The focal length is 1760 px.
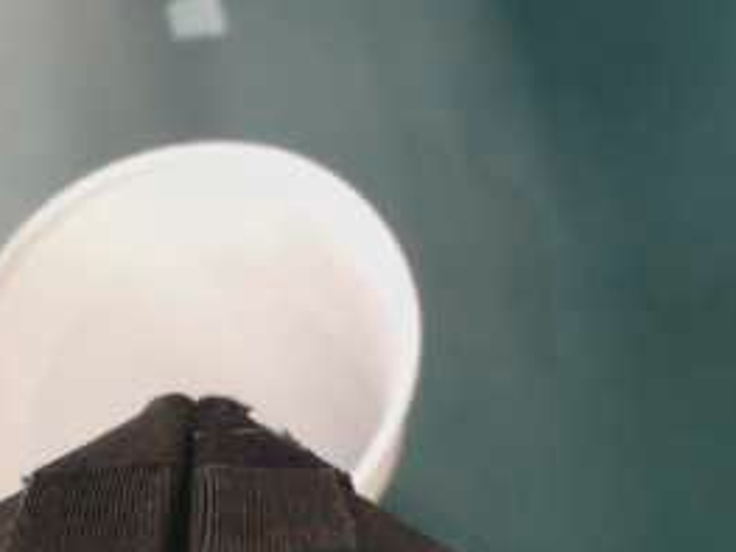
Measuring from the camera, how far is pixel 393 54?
387 millimetres

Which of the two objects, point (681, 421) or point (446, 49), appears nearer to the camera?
point (681, 421)

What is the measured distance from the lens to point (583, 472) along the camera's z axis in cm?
33.4

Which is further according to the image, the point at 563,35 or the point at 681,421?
the point at 563,35

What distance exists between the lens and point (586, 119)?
1.222 feet

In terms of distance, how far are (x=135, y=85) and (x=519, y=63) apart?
8.4 centimetres

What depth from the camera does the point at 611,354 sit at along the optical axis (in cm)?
34.6

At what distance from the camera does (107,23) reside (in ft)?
1.324

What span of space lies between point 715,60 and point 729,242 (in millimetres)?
44

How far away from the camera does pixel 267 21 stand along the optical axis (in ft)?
1.303

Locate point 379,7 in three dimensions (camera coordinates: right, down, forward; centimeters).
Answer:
(0.2, -5.9, 39.5)

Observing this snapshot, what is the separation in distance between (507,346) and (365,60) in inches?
3.04

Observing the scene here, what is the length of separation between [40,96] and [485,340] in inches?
4.70

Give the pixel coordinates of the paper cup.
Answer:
(191, 309)

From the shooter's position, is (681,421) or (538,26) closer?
(681,421)

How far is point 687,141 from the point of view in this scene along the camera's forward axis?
1.203 feet

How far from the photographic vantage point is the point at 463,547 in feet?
1.080

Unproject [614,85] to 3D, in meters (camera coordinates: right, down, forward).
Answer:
(0.051, -0.040, 0.375)
